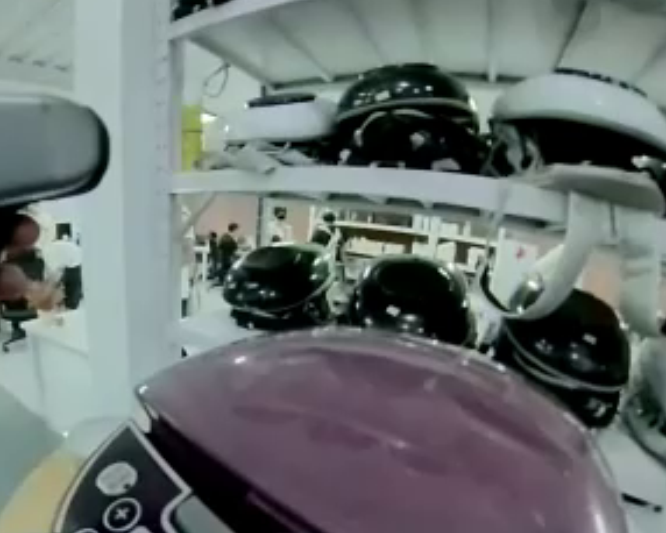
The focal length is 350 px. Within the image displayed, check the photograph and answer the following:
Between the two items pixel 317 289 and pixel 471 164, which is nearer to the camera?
pixel 471 164

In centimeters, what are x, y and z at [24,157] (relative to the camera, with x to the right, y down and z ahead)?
(-6.2, -2.9, 5.8)

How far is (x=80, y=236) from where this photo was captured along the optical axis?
2.846ft

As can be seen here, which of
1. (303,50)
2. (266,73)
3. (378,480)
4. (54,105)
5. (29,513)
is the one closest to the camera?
(54,105)

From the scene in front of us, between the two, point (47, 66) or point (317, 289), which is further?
point (47, 66)

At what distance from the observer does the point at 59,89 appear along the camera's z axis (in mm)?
2650

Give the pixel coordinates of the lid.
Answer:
(406, 462)

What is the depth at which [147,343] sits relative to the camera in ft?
2.982

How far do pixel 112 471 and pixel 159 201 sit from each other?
0.901 metres

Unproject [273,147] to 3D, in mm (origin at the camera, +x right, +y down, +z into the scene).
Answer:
(-119, -267, 806)

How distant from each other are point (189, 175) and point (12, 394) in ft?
6.197

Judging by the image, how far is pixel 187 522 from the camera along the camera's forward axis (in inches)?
3.84

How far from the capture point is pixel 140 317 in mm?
880

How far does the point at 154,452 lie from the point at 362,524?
0.314ft

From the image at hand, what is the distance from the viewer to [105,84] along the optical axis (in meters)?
0.789

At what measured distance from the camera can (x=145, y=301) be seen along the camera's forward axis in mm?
890

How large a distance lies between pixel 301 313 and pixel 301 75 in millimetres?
850

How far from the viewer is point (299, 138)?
825mm
